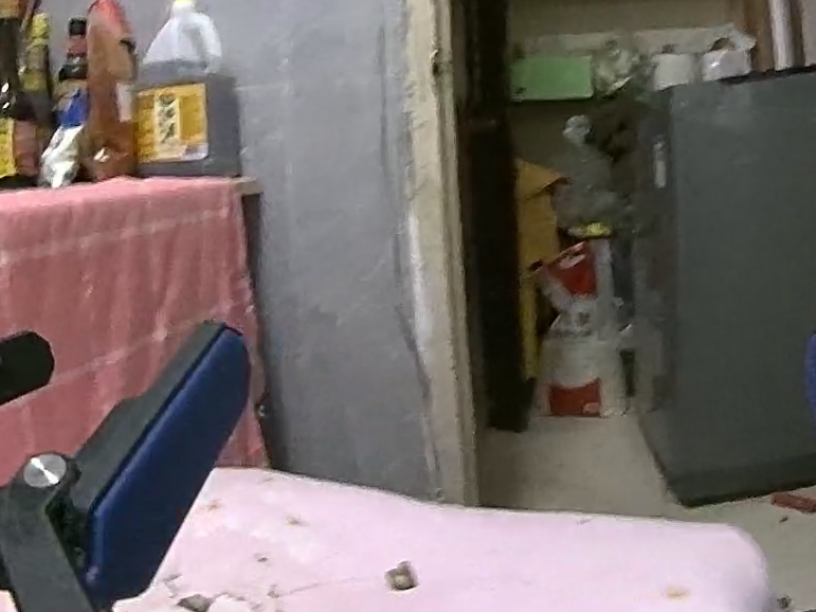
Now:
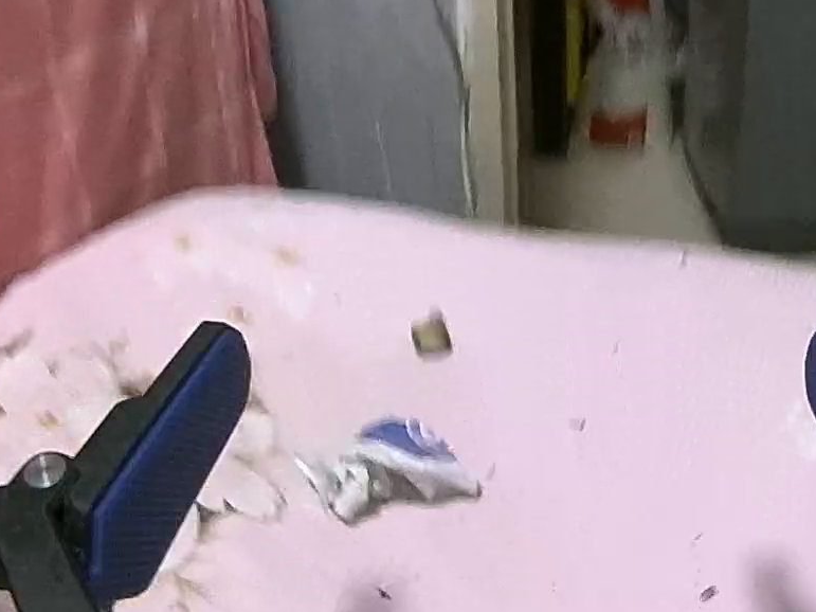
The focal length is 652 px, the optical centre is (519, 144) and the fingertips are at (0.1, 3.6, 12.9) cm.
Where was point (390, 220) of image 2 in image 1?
[368, 496]
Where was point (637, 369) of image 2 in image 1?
[541, 596]
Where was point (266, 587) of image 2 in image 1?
out of view
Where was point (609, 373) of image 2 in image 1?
[524, 597]
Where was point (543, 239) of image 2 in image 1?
[481, 512]
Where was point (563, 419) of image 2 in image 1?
out of view
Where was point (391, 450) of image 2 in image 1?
out of view
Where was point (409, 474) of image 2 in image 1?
out of view
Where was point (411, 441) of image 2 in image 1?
out of view
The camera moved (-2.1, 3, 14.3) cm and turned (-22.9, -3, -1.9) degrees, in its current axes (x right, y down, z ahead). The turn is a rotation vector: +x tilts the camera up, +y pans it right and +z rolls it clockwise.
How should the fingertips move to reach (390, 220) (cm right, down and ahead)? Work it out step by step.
In image 1: (368, 496)
Lens distortion: too large to triangulate
Depth ~ 36.6 cm
Right of the camera ~ -7.4 cm
Down from the camera ~ 4.4 cm
Offset = (right, down, depth) - fingertips = (-7.4, 4.4, 36.6) - (0.1, 3.6, 12.9) = (-7.5, 0.8, 23.7) cm
Between the fingers? no
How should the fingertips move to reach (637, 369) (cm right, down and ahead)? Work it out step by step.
In image 1: (541, 596)
Lens distortion: too large to triangulate
Depth ~ 24.2 cm
Right of the camera ~ 4.6 cm
Down from the camera ~ 8.8 cm
Offset = (right, down, depth) - fingertips = (4.6, 8.8, 24.2) - (0.1, 3.6, 12.9) = (4.5, 5.2, 11.3) cm
Between the fingers? no
